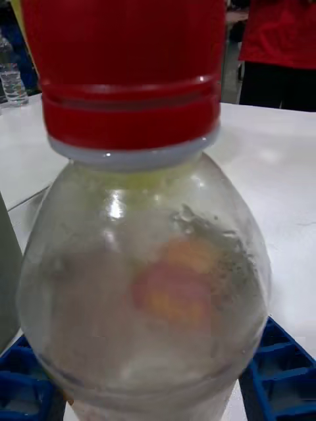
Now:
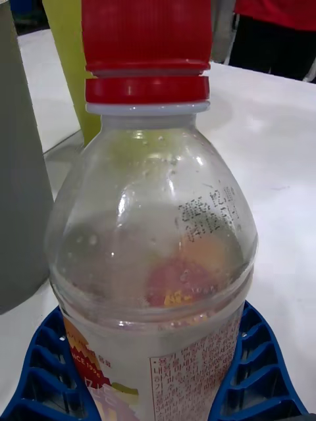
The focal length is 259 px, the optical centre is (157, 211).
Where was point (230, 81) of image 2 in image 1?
[239, 117]
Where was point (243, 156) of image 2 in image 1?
[260, 189]
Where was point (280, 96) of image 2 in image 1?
[295, 127]
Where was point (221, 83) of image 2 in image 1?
[229, 119]
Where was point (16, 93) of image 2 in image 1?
out of view
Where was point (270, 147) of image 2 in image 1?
[291, 177]
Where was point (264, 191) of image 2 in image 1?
[289, 227]
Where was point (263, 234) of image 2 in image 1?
[295, 284]
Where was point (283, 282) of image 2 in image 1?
out of view
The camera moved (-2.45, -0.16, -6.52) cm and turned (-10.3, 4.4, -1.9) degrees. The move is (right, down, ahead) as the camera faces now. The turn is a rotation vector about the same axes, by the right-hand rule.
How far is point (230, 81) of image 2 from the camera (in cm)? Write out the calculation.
Same point in image 1: (239, 117)
Lens distortion: small
With the camera's turn undone = (239, 117) rotated by (10.3, -4.4, 1.9) degrees = (228, 66)
Parallax in y = 66 - 81 = -15 px
Pixels from centre = 66 - 211 = -145 px
Depth = (focal length · move down - pixels from centre · move ahead) / parallax = (259 · (-0.16) - (-145) · (-6.52)) / (-15) = (-41.44 - 945.4) / (-15) = -986.84 / (-15) = 65.8 cm
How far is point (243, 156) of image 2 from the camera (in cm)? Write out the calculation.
Same point in image 1: (260, 189)
Lens distortion: small
With the camera's turn undone = (260, 189) rotated by (10.3, -4.4, 1.9) degrees = (242, 145)
Parallax in y = 145 - 156 = -11 px
Pixels from centre = 145 - 211 = -66 px
Depth = (focal length · move down - pixels from centre · move ahead) / parallax = (259 · (-0.16) - (-66) · (-6.52)) / (-11) = (-41.44 - 430.32) / (-11) = -471.76 / (-11) = 42.9 cm
